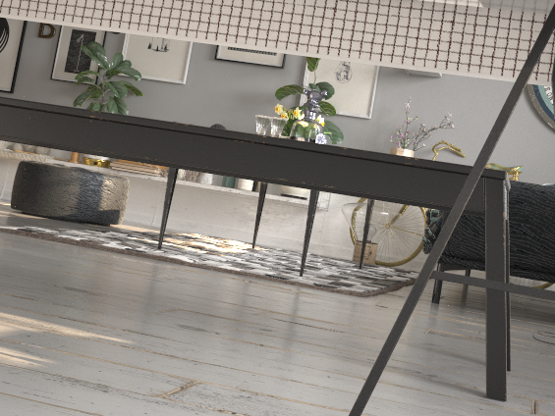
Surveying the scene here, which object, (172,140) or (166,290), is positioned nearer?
(172,140)

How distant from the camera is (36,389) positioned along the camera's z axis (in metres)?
1.28

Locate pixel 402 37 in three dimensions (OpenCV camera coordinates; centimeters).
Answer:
(24, -33, 165)

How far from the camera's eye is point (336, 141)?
253 inches

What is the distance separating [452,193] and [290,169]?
356 mm

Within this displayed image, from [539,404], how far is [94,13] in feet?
3.99

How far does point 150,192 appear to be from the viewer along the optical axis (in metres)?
7.12

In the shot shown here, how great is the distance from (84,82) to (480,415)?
20.5ft

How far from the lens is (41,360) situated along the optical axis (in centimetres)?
147

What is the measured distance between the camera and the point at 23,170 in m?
5.75

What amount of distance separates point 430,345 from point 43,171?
12.6ft

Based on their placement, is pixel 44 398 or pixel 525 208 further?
pixel 525 208

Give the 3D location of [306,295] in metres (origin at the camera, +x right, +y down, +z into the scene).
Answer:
(0.11, 0.33, 3.26)

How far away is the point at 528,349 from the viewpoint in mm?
2627

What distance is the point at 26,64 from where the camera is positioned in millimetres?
7495

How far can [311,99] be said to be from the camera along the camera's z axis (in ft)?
13.5

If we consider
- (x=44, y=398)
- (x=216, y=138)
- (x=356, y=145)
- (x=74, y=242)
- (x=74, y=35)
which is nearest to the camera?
(x=44, y=398)

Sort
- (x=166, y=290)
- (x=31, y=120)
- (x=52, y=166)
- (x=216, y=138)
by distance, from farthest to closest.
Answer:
(x=52, y=166) > (x=166, y=290) > (x=31, y=120) > (x=216, y=138)

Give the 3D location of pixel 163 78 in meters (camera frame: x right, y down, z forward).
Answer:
(-0.92, -1.06, 7.12)

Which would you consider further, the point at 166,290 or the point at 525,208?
the point at 525,208

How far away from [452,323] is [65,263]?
4.46ft

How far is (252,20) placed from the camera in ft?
5.69

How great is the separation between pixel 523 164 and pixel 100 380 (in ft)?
17.6
